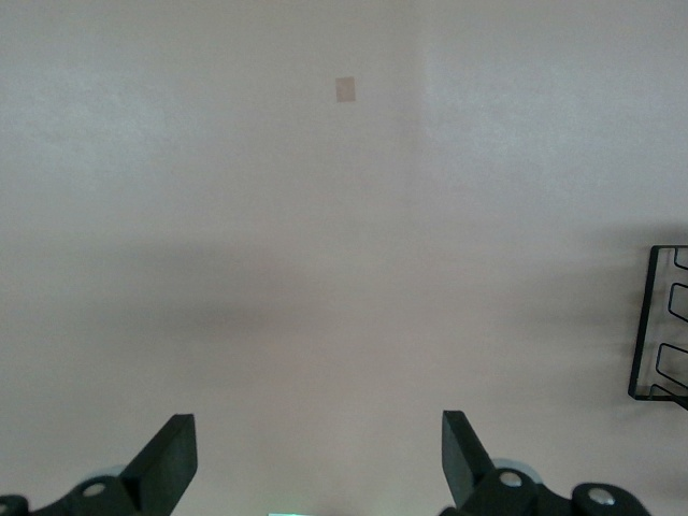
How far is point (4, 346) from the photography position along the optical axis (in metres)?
0.601

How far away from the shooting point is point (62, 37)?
516 mm

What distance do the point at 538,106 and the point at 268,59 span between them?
1.136 ft

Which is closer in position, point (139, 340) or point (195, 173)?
point (195, 173)

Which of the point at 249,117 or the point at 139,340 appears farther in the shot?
the point at 139,340

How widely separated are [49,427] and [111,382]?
12.7 centimetres

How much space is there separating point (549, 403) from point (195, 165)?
0.605 meters

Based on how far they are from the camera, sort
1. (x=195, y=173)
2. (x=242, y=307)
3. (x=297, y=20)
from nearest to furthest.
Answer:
(x=297, y=20)
(x=195, y=173)
(x=242, y=307)

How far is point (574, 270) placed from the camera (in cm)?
56.9

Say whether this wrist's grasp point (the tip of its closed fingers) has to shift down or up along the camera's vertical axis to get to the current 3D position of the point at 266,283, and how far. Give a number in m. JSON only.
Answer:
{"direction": "up", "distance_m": 0.034}

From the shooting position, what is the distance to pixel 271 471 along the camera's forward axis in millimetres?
638

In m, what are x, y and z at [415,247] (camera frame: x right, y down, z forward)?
(0.092, -0.020, 0.565)

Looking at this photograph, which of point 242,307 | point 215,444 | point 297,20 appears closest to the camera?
point 297,20

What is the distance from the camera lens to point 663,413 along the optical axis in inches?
24.06

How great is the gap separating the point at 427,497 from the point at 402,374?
212mm

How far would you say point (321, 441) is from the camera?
0.626 meters

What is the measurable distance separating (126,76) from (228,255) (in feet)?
0.850

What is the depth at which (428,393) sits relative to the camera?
0.608 m

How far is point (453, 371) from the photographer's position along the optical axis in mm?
601

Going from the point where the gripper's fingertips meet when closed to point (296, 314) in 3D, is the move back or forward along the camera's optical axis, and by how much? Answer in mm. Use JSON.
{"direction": "forward", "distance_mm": 422}

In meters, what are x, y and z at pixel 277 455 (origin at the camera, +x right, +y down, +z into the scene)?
(-0.106, 0.293, 0.632)

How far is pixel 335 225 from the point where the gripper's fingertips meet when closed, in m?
0.412

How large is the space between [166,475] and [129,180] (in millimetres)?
517

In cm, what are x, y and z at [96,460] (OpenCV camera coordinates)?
(-38.8, 30.6, 63.7)

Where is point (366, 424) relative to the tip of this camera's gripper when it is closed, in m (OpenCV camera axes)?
(0.038, 0.178, 0.455)

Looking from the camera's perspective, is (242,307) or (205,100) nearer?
(205,100)

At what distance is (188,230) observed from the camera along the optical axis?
22.21 inches
